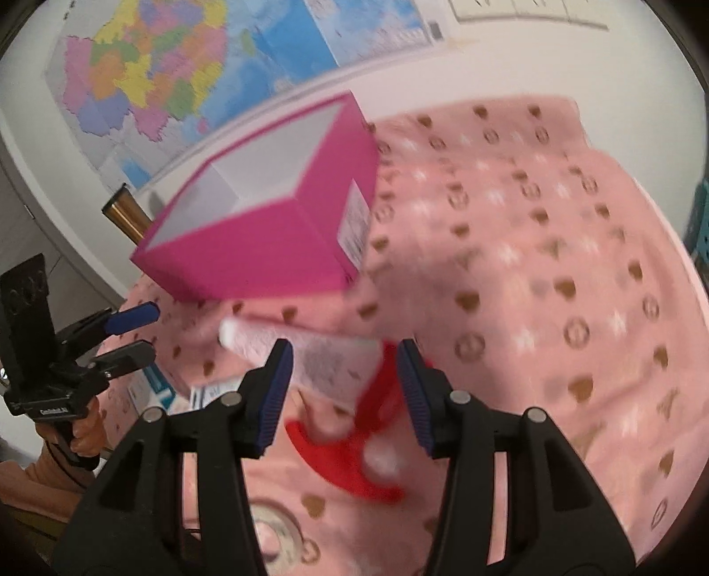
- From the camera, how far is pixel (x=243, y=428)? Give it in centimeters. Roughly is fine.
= 7
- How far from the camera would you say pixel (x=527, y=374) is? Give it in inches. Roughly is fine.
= 5
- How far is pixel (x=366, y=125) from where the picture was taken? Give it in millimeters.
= 320
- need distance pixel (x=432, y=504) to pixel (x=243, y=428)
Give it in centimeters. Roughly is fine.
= 12
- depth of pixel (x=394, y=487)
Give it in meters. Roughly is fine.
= 0.12
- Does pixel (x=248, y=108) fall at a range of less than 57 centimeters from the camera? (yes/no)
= yes
